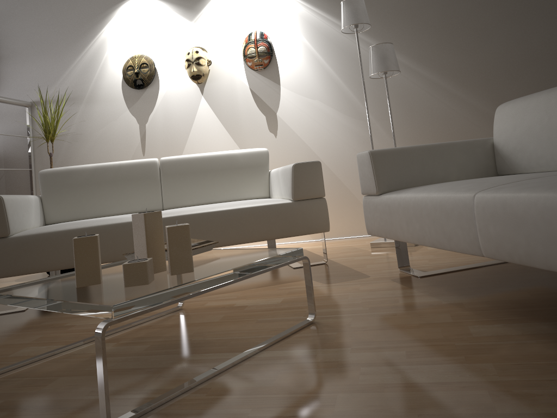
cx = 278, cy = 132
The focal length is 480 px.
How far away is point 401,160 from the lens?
2147 mm

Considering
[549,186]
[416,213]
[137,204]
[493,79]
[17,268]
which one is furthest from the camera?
[493,79]

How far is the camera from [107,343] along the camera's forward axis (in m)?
1.63

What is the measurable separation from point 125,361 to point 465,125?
2.92 meters

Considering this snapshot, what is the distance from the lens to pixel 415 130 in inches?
143

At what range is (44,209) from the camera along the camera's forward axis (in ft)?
9.39

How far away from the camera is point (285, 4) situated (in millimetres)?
3953

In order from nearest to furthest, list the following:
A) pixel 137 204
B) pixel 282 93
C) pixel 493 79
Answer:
pixel 137 204
pixel 493 79
pixel 282 93

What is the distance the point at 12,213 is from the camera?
7.67ft

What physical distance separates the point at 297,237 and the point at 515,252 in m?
2.62

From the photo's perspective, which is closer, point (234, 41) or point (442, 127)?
point (442, 127)

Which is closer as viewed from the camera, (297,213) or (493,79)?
(297,213)

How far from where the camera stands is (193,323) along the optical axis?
1760 millimetres

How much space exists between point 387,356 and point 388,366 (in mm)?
68

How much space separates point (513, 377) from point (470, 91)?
2840 millimetres

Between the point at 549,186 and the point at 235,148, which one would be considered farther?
the point at 235,148

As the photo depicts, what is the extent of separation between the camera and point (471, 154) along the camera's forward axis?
222 centimetres

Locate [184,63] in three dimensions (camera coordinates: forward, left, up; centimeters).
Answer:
(412, 81, 60)

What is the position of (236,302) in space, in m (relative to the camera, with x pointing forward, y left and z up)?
(2.01, 0.18, -0.72)

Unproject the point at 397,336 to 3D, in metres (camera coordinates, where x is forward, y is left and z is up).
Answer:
(1.37, -0.34, -0.59)

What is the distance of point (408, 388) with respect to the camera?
3.40 ft

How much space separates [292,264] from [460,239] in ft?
4.71

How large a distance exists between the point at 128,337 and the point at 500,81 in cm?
306
